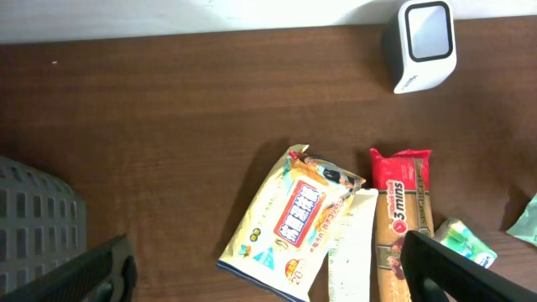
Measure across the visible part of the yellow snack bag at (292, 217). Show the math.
Physical span ≈ 19.1 cm
Opposite edges: (260, 286), (321, 158)
Span in pixels = sqrt((321 - 260)^2 + (286 - 158)^2) = 142 px
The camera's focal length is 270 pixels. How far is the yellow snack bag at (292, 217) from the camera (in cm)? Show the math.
Depth = focal length * physical span / span in pixels = 270 * 19.1 / 142 = 36.3 cm
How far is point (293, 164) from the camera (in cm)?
38.1
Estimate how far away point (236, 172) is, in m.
0.42
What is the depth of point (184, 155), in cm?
42.5
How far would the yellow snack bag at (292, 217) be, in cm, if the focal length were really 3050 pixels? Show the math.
Depth = focal length * physical span / span in pixels = 3050 * 19.1 / 142 = 410.2 cm
